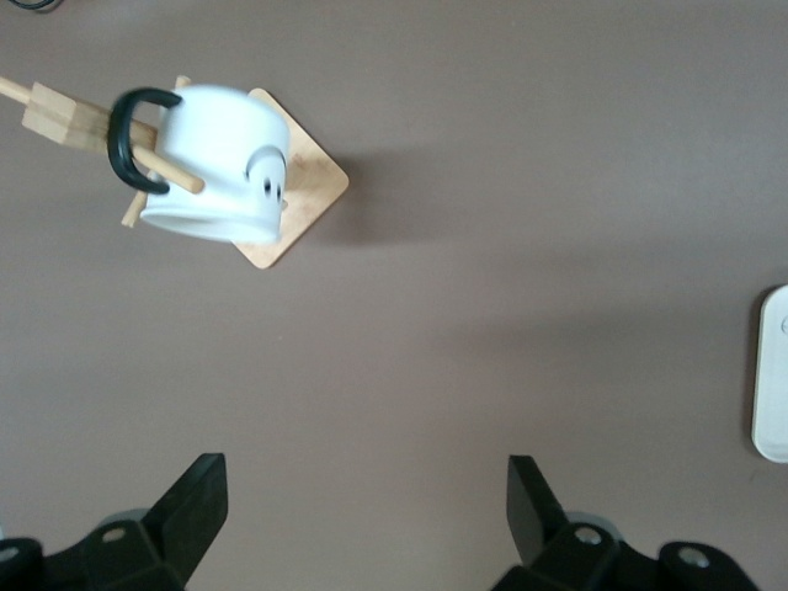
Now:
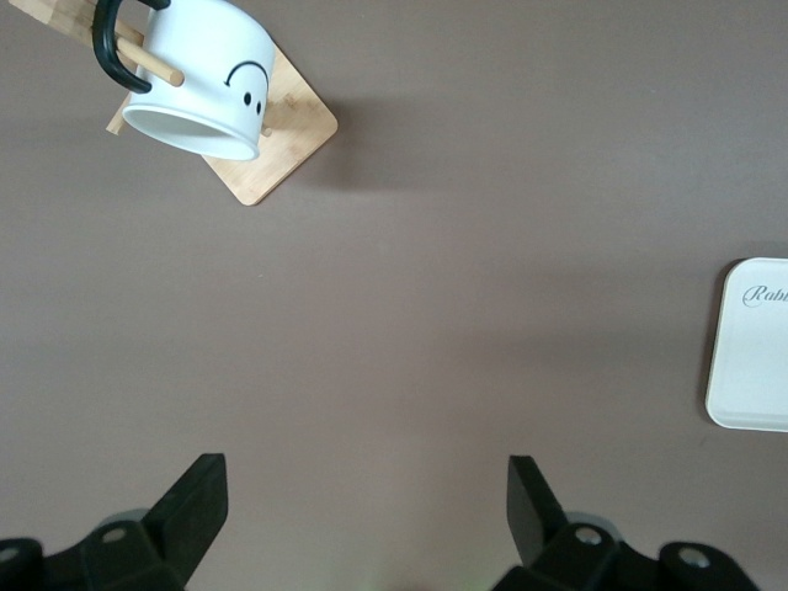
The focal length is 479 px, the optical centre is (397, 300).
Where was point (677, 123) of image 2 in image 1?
[696, 153]
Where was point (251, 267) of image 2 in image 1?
[270, 329]
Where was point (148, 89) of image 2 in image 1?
[165, 191]
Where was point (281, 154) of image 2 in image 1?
[293, 215]
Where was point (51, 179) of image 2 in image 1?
[63, 255]
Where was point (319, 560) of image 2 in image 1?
out of view
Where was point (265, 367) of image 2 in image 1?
[291, 429]
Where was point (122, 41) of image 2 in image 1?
[137, 149]
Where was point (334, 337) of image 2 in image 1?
[359, 395]
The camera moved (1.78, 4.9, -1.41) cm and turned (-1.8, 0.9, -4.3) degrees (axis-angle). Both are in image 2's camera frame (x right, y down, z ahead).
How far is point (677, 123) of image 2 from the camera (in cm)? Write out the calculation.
In image 1: (696, 153)
Lens distortion: small
Without the rotation = (696, 153) rotated by (1.8, -0.9, 4.3) degrees = (699, 161)
Disparity in y = 161 − 123 = 38 px
Pixels from centre = 161 − 300 = -139 px
Depth = (focal length × move down − pixels from centre × move ahead) / disparity = (479 × 4.9 − (-139) × (-1.41)) / 38 = (2347.1 − 195.99) / 38 = 2151.11 / 38 = 56.6 cm
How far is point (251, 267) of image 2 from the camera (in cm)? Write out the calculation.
In image 1: (270, 329)
Lens distortion: small
Without the rotation = (270, 329) rotated by (1.8, -0.9, 4.3) degrees = (261, 304)
Disparity in y = 304 − 267 = 37 px
Pixels from centre = 304 − 300 = 4 px
Depth = (focal length × move down − pixels from centre × move ahead) / disparity = (479 × 4.9 − 4 × (-1.41)) / 37 = (2347.1 − (-5.64)) / 37 = 2352.74 / 37 = 63.6 cm
